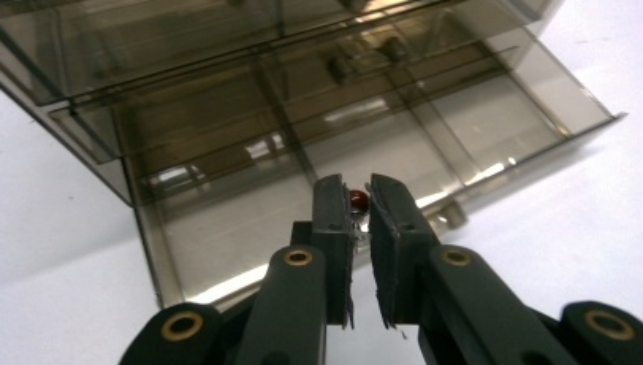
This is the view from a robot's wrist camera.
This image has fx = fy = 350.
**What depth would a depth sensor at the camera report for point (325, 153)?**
About 184 millimetres.

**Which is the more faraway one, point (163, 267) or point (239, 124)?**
Point (239, 124).

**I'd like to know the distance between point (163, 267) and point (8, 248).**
About 74 millimetres.

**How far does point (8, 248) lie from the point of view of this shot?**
About 155 millimetres.

